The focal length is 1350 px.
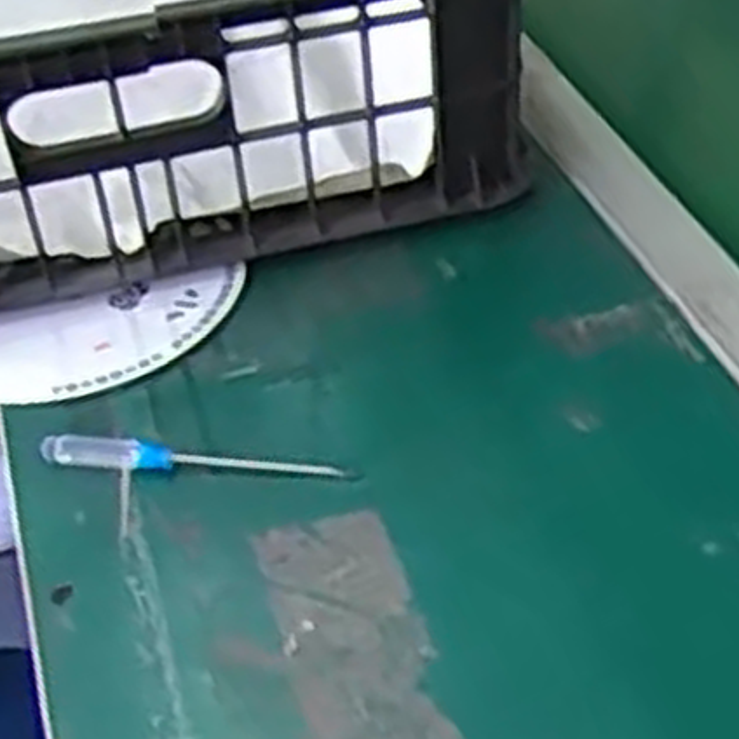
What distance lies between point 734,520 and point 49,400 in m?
0.295

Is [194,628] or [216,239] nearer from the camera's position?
[194,628]

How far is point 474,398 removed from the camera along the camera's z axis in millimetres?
571

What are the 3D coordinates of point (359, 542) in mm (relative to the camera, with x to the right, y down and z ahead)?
(-4, 66, 516)

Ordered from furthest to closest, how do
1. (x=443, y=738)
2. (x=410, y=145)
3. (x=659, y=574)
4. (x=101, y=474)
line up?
(x=410, y=145)
(x=101, y=474)
(x=659, y=574)
(x=443, y=738)

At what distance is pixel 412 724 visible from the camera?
0.457 metres

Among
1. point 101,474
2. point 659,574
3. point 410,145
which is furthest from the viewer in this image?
point 410,145

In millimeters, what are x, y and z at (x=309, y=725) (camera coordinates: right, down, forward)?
(-20, 120, 461)

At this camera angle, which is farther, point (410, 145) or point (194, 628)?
point (410, 145)

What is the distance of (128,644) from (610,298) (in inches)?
10.63

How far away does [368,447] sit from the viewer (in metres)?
0.556

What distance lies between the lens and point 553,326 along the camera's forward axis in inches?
23.90

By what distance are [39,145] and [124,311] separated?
0.087m

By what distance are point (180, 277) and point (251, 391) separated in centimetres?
8.5

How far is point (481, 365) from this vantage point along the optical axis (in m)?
0.586

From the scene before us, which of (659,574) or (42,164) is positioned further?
(42,164)

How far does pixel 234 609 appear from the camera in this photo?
500 mm

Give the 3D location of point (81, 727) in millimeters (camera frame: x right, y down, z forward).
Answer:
(-98, 122, 466)

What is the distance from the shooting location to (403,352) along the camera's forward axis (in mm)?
596

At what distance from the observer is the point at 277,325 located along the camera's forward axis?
2.035ft

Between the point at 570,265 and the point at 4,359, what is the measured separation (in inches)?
10.45

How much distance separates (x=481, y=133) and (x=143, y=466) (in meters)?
0.239

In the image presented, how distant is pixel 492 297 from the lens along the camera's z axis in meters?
0.624
